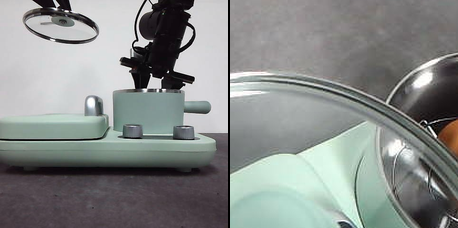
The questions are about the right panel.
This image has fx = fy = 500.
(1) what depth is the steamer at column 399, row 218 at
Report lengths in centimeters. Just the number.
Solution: 31.1
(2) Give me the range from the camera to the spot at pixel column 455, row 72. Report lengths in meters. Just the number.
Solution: 0.368
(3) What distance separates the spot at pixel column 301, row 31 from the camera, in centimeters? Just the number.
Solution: 53.3
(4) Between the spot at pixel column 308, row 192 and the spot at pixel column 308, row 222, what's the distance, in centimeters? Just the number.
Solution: 25.4
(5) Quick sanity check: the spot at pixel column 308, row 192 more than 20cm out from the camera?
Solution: yes
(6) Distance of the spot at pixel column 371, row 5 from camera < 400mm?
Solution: no
